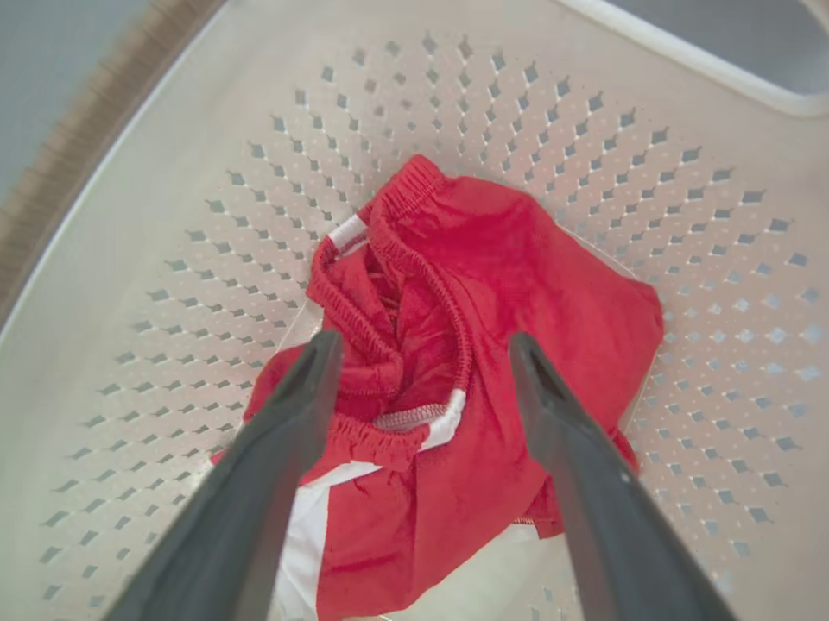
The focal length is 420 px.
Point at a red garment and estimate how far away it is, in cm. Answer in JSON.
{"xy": [471, 272], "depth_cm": 19.2}
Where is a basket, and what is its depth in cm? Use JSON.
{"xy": [770, 199], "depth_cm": 13.3}
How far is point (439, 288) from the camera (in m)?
0.186
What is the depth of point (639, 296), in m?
0.186
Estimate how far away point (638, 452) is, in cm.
19.7
